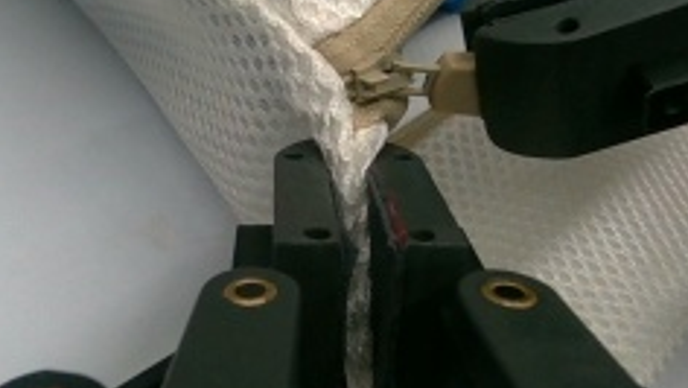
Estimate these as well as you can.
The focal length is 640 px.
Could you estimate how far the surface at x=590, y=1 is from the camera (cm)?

8 cm

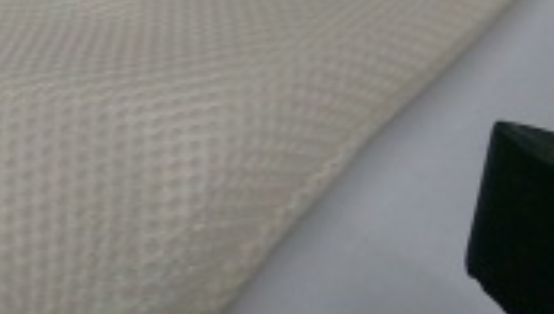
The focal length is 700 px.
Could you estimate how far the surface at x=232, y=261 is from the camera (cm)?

16 cm

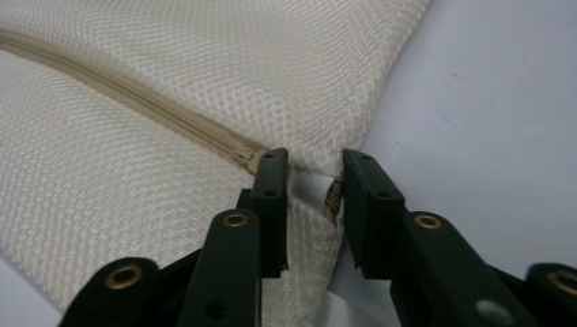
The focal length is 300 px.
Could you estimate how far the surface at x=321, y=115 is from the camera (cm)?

11 cm

